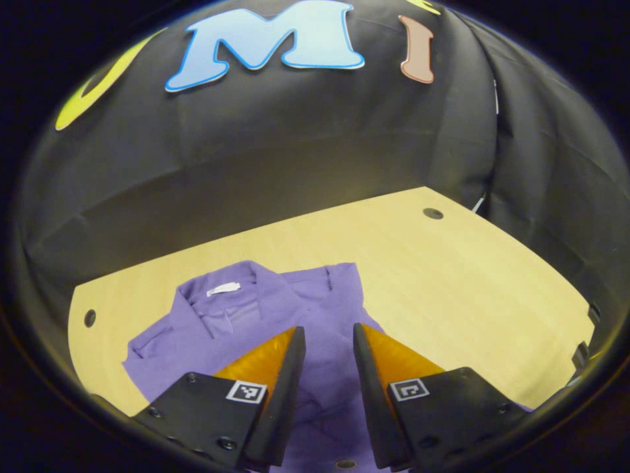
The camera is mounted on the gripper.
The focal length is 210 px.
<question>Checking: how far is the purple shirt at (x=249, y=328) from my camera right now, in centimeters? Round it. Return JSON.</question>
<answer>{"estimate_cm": 23}</answer>
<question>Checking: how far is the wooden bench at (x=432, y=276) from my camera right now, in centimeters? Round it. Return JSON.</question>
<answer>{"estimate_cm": 29}</answer>
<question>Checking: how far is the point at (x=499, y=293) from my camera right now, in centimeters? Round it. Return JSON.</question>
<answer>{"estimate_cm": 24}</answer>
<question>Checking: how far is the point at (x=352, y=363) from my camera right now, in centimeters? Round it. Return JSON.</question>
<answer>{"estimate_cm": 18}</answer>
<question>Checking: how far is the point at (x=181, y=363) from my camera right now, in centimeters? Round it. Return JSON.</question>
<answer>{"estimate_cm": 18}</answer>
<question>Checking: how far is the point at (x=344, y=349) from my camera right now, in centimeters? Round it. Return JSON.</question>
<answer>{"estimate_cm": 19}</answer>
